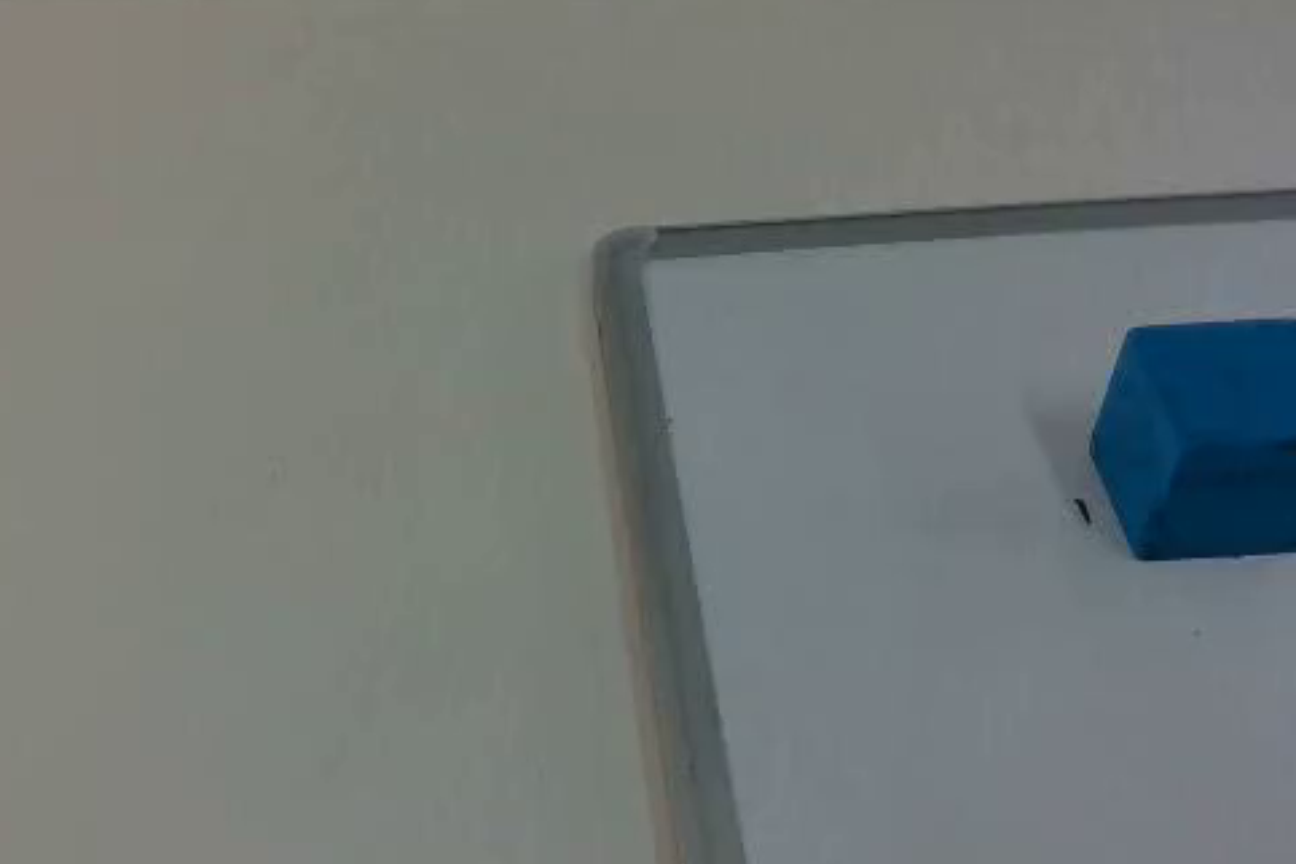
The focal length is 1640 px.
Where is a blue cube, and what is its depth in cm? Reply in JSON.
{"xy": [1195, 446], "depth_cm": 45.5}
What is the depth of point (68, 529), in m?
0.519
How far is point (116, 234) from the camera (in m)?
0.617
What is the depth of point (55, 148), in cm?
65.3
